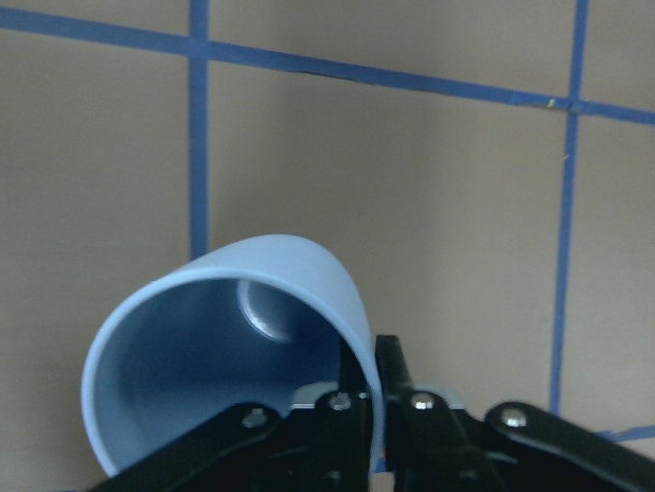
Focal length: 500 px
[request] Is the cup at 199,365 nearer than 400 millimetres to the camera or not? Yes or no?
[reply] yes
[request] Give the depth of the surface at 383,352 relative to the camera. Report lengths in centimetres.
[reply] 15.1 centimetres
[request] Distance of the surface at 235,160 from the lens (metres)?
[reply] 0.266 metres
